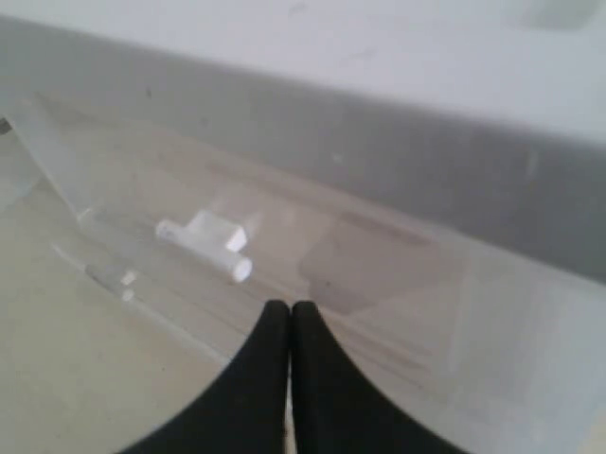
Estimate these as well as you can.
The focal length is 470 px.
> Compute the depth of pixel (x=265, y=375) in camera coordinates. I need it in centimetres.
8.0 cm
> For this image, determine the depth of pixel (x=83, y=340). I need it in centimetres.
32.7 cm
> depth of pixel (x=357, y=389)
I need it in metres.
0.077 m
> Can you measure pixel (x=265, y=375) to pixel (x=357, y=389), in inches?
0.6 in
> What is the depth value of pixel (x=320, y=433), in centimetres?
6.3 cm
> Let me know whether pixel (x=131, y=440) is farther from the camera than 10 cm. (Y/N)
Y
